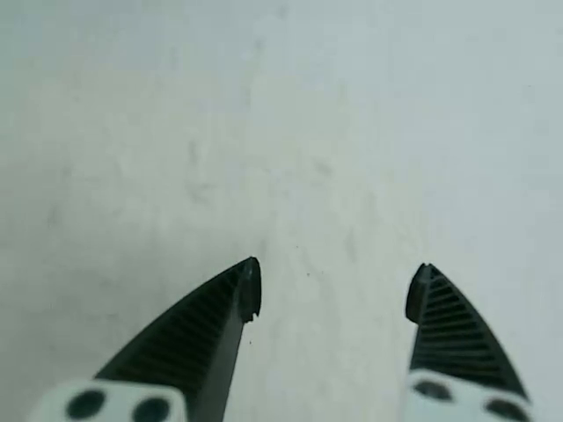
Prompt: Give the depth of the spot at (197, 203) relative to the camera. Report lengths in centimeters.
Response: 23.6 centimeters, roughly.

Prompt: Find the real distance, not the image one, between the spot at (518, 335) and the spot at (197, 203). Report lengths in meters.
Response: About 0.196 meters apart.

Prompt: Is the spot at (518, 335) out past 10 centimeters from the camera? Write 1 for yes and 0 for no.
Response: 1

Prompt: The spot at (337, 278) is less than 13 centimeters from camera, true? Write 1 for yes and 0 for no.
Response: 0

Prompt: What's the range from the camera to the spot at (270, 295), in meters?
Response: 0.221 meters.

